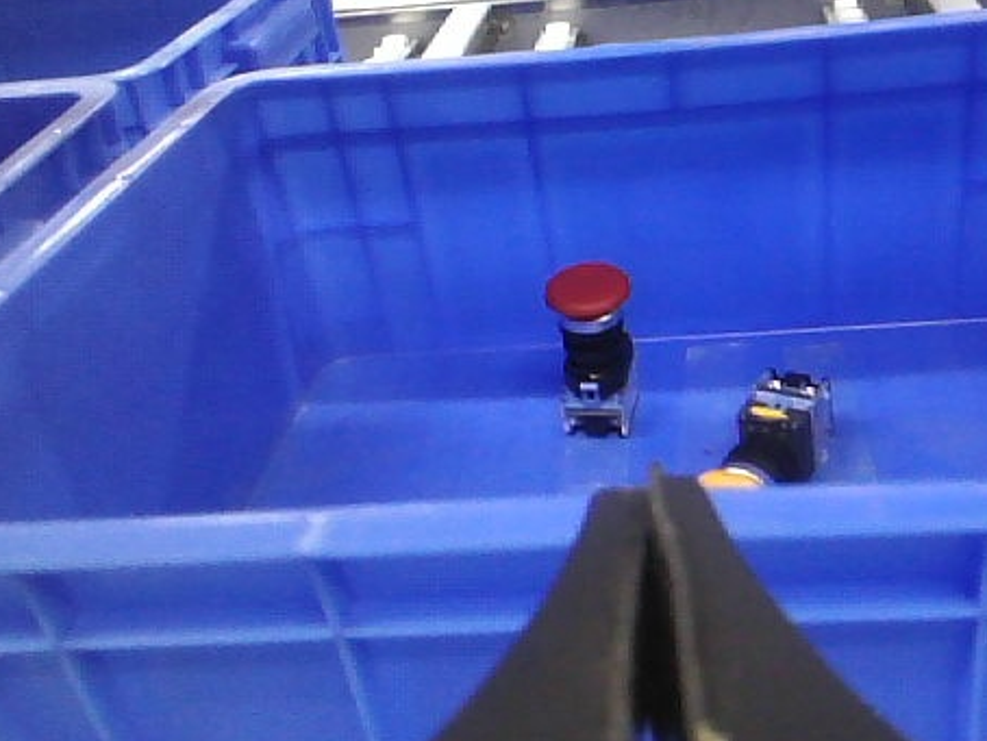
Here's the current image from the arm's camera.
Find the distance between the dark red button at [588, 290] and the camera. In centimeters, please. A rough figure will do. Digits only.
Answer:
46
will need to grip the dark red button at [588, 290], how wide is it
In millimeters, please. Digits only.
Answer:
36
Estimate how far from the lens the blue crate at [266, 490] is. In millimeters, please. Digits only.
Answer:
477
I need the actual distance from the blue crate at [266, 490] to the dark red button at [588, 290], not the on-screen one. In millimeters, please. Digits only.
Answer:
170
